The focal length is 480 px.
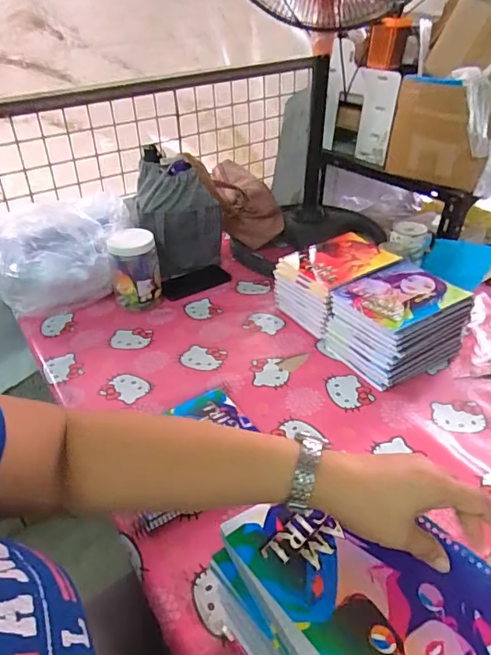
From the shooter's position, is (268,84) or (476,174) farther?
(268,84)

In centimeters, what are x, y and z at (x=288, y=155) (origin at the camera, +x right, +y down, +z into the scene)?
(12.8, -52.3, 146.8)

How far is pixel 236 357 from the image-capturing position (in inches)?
35.19

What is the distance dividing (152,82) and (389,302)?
714mm

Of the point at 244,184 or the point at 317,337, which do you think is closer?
the point at 317,337

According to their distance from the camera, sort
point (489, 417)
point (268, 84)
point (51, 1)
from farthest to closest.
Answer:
point (268, 84) > point (51, 1) > point (489, 417)

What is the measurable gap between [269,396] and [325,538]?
41.9 centimetres

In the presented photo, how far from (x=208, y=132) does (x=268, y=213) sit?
10.95 inches

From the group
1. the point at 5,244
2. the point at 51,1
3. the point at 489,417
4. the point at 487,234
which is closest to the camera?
the point at 489,417

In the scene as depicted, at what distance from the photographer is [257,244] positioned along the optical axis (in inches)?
48.01

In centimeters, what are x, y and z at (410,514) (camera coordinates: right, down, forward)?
(12.0, 13.6, 35.3)

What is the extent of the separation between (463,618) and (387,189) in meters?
1.51

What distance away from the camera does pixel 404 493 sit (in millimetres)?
353

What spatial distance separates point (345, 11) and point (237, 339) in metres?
0.71

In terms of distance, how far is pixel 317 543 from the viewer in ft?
1.30

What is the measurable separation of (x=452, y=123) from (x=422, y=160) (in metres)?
0.11

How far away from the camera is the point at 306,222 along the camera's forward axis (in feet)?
4.04

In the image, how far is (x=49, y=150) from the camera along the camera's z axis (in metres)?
1.00

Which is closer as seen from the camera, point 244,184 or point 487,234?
point 244,184

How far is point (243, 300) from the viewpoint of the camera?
105.5 cm

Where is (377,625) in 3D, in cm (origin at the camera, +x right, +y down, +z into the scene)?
(9.4, 21.4, 34.7)

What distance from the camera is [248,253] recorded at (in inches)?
47.89

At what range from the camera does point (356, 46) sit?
121.8 centimetres
